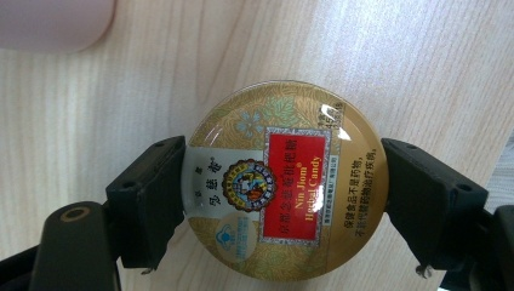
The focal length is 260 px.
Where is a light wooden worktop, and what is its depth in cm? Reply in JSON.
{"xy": [424, 67], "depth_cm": 10.2}
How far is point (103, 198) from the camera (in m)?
0.12
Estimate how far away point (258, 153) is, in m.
0.08
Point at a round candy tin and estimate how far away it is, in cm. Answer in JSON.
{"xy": [285, 187], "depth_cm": 8.5}
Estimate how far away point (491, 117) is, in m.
0.10
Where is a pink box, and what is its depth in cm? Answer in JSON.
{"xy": [55, 23], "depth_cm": 8.0}
